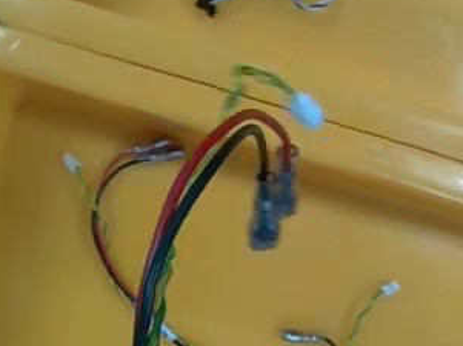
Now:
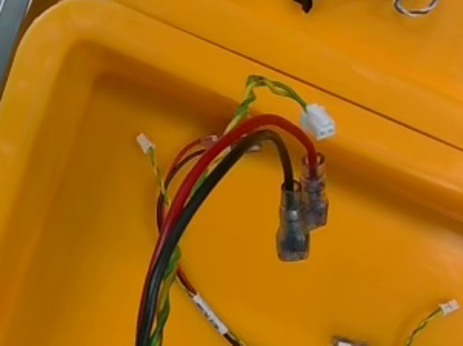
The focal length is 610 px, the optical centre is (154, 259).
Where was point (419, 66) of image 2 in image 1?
[327, 58]
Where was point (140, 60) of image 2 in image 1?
[43, 82]
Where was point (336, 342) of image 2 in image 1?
[284, 335]
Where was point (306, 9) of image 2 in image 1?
[211, 15]
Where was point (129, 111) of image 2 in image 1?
[53, 132]
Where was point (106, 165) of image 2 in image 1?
[37, 187]
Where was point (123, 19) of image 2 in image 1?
[21, 44]
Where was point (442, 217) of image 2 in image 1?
[371, 201]
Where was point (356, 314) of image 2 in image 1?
[300, 306]
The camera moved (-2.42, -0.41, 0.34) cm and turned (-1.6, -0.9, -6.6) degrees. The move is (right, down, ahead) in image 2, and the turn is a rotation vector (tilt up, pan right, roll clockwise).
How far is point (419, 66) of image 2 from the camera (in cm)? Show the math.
Same point in image 1: (327, 58)
Lens distortion: small
Corrected for the turn = (327, 58) rotated by (1.6, 0.9, 6.6) degrees = (362, 60)
Parallax in x = 362 - 419 = -57 px
Pixels from centre = 362 - 154 = 208 px
Depth = (focal length * move right - pixels from centre * move ahead) / parallax = (610 * (-2.42) - 208 * 0.34) / (-57) = (-1476.2 - 70.72) / (-57) = -1546.92 / (-57) = 27.1 cm
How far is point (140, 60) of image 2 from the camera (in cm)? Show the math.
Same point in image 1: (43, 82)
Lens distortion: small
Corrected for the turn = (43, 82) rotated by (1.6, 0.9, 6.6) degrees = (74, 53)
Parallax in x = 74 - 140 = -66 px
Pixels from centre = 74 - 154 = -80 px
Depth = (focal length * move right - pixels from centre * move ahead) / parallax = (610 * (-2.42) - (-80) * 0.34) / (-66) = (-1476.2 - (-27.2)) / (-66) = -1449 / (-66) = 22.0 cm
